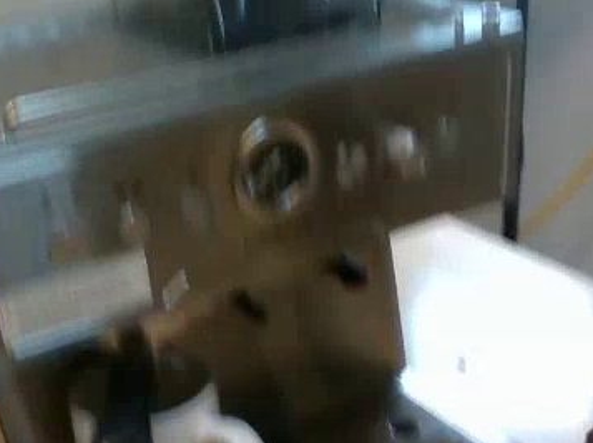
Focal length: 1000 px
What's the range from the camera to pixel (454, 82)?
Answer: It's about 50.8 centimeters away.
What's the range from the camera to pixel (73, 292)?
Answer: It's about 42.1 centimeters away.
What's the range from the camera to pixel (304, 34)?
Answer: It's about 51.9 centimeters away.
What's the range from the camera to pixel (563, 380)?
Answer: It's about 78.7 centimeters away.
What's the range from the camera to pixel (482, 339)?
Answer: It's about 84.8 centimeters away.
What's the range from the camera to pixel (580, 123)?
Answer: It's about 169.6 centimeters away.
